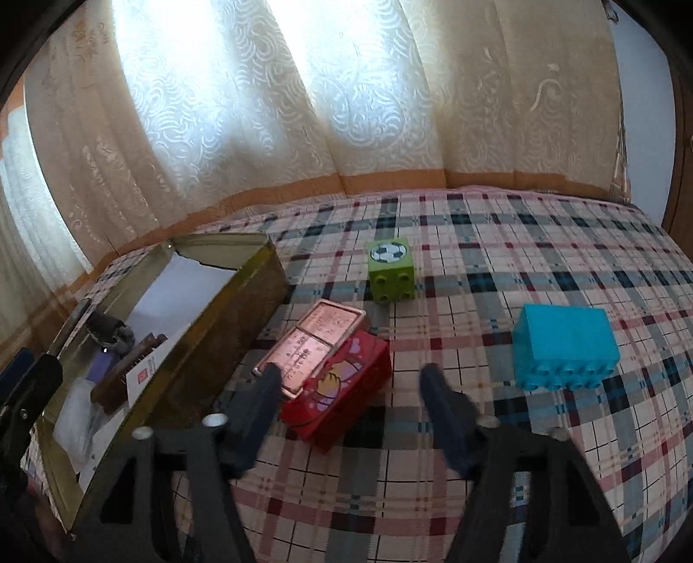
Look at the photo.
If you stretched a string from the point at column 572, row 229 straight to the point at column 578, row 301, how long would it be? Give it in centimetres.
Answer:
12.7
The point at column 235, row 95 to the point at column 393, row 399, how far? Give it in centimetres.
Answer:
39.6
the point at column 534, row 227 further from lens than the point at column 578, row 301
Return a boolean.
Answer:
true
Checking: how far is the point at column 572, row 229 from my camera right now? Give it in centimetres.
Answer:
21.8
